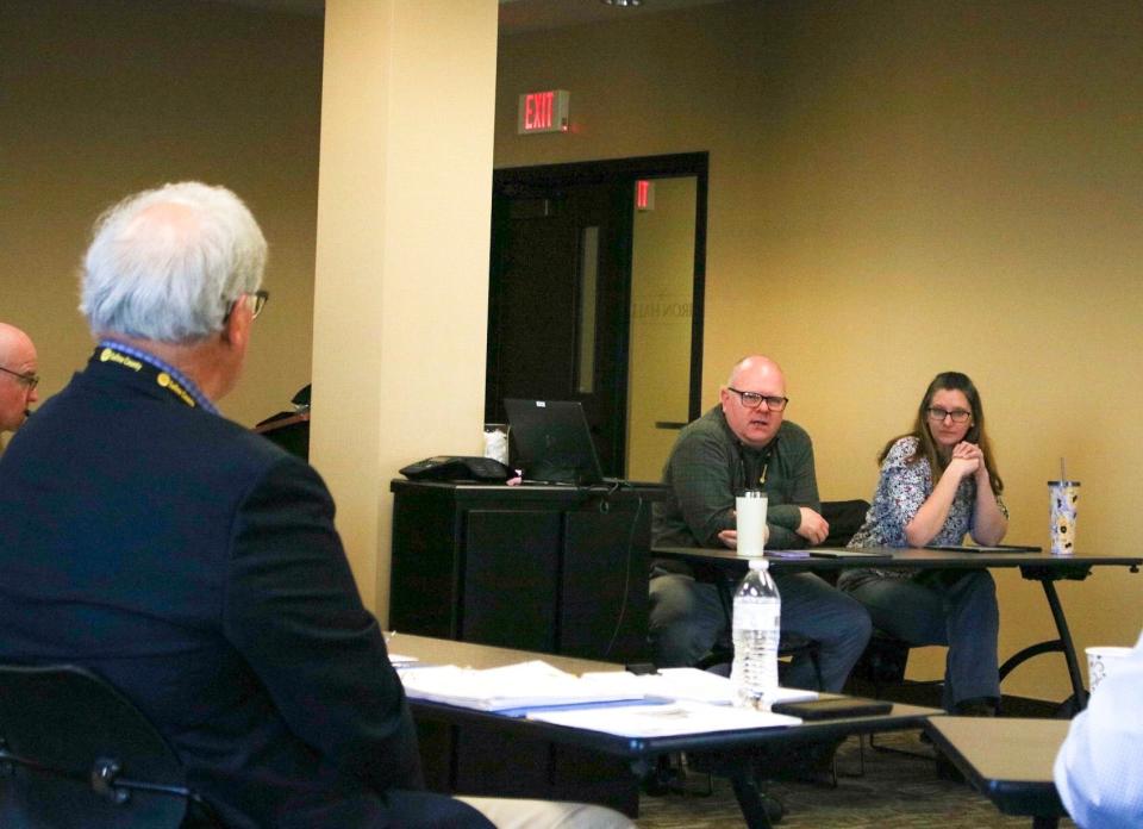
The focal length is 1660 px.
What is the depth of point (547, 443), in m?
5.12
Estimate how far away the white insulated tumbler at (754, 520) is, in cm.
491.8
